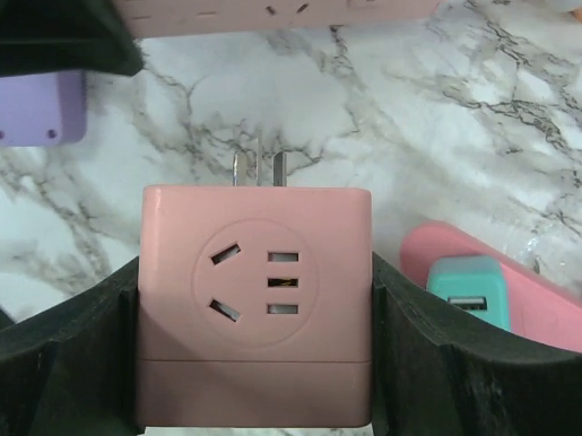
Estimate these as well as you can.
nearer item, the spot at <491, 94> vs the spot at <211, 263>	The spot at <211, 263>.
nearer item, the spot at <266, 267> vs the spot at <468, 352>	The spot at <468, 352>.
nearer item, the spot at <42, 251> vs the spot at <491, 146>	The spot at <491, 146>.
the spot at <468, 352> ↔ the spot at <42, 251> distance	32.0 cm.
